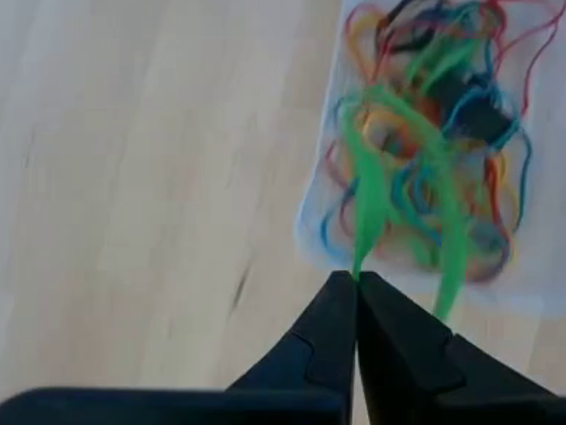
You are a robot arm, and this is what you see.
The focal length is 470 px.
farther-by the surface at [241, 179] vs the surface at [390, 311] (inches) = 9
farther-by the surface at [10, 23] vs the surface at [491, 292] (inches) = 2
viewer distance to the surface at [482, 223] (inches) = 11
